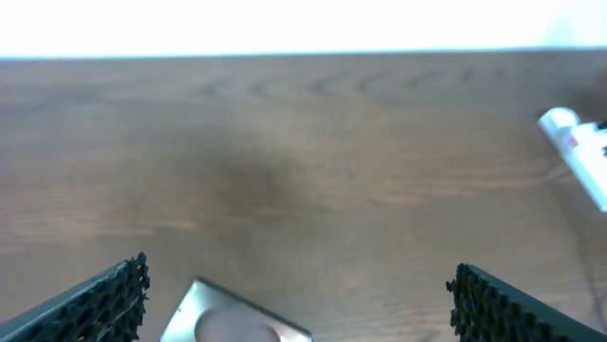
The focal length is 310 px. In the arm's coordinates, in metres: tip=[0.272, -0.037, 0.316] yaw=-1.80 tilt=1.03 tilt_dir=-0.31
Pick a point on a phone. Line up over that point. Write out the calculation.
Phone: pixel (237, 322)
Spot straight below the gripper: below the picture
Gap right in the picture: about -0.041 m
Gap up in the picture: about 0.020 m
Picture right, in the arm's axes = (cos(yaw), sin(yaw)) = (cos(-1.80), sin(-1.80)) = (-0.227, -0.974)
Picture up, in the arm's axes = (-sin(yaw), cos(yaw)) = (0.974, -0.227)
Move = gap right * picture right + gap up * picture up = -0.041 * (-0.227, -0.974) + 0.020 * (0.974, -0.227) = (0.029, 0.035) m
New position = tip + move = (0.272, -0.037) + (0.029, 0.035) = (0.301, -0.002) m
Length of the move = sqrt(0.029^2 + 0.035^2) = 0.045 m
Lined up before moving (within 0.02 m)? 0.045 >= 0.02, so no
